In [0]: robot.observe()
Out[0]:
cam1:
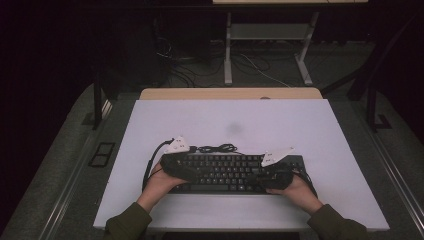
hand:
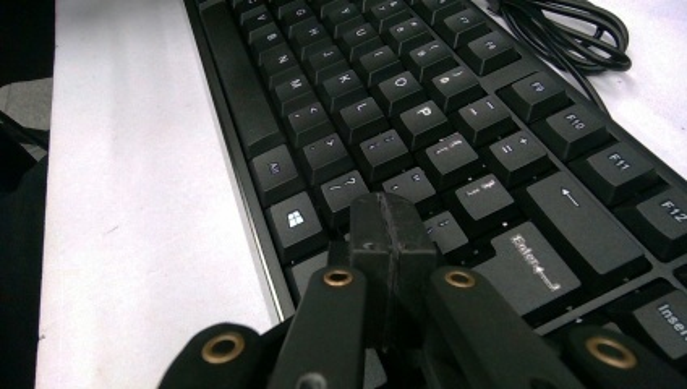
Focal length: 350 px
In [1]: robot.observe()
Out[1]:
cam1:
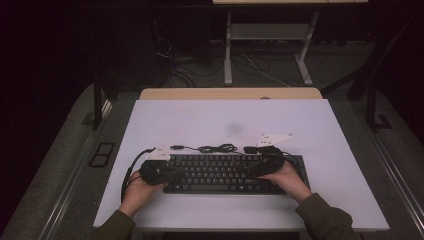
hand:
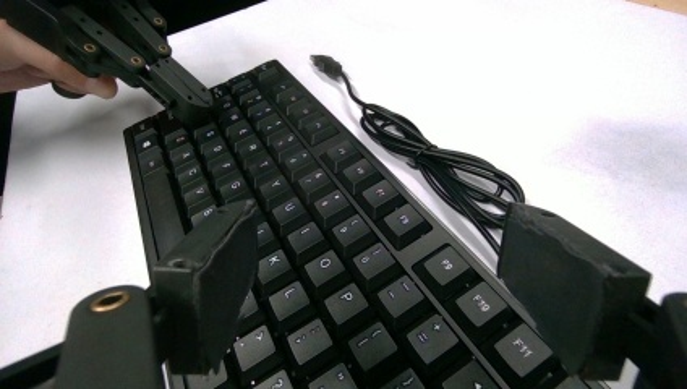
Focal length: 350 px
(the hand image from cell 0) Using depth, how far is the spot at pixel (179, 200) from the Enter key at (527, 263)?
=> 0.137 m
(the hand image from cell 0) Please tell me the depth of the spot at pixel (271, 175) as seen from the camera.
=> 0.131 m
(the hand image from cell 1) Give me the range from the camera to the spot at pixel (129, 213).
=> 0.221 m
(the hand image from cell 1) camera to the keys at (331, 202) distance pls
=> 0.171 m
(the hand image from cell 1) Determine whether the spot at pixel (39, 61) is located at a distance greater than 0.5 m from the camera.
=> no
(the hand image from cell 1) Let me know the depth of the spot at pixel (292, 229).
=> 0.169 m
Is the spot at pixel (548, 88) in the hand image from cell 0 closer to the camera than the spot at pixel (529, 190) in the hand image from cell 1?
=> yes
